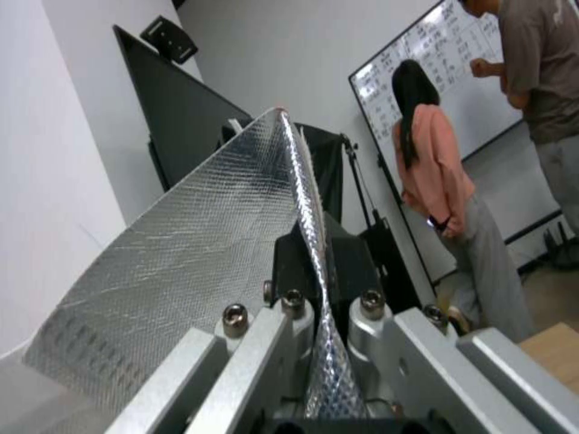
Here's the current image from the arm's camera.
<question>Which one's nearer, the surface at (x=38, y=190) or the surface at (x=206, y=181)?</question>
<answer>surface at (x=206, y=181)</answer>
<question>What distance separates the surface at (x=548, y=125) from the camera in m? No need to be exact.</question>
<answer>1.4</answer>
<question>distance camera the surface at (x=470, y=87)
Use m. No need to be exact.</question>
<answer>2.1</answer>
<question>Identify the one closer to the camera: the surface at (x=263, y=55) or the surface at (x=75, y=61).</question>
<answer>surface at (x=75, y=61)</answer>
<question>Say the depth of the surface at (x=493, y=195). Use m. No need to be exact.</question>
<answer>2.4</answer>
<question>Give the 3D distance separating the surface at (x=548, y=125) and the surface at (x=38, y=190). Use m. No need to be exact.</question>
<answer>2.1</answer>
